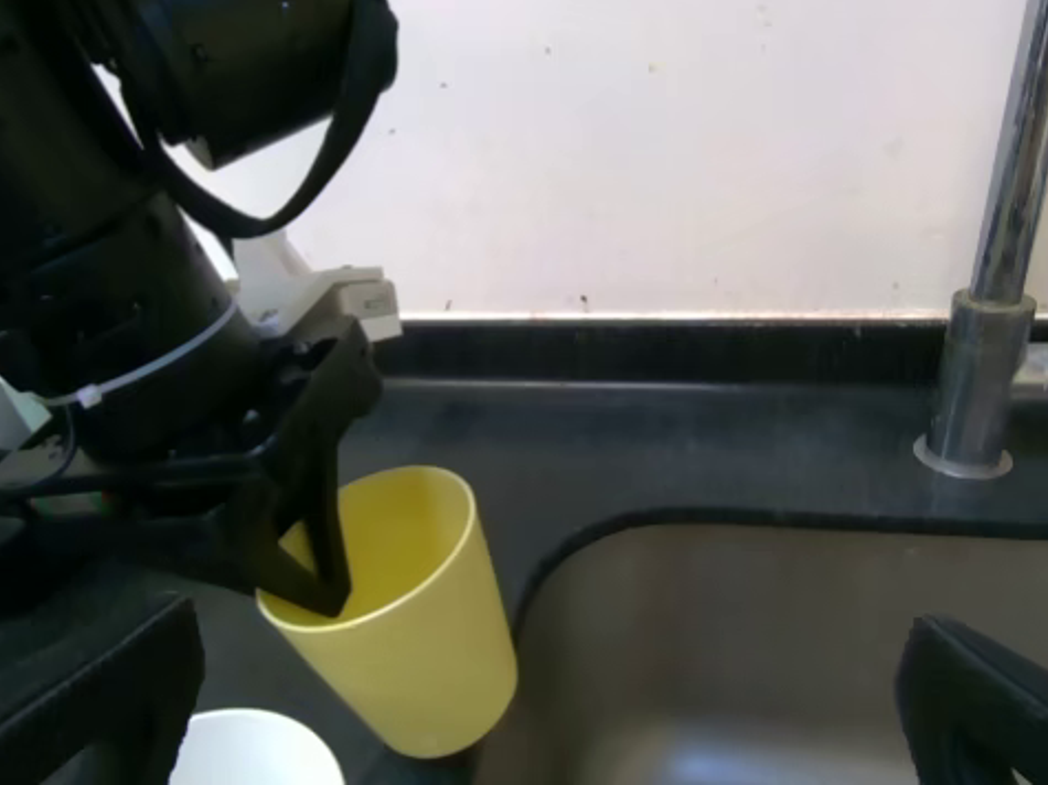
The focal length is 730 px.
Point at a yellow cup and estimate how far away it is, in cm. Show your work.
Location: (407, 620)
Opposite edges: (331, 689), (485, 541)
Span in the image = √((485 − 331)² + (689 − 541)²) = 214 px
Actual span ≈ 6.5 cm
Distance from the camera = focal length × actual span / span in the image = 730 × 6.5 / 214 = 22.2 cm
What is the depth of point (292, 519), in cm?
22.0
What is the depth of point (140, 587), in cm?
35.7
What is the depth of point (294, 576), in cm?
22.0
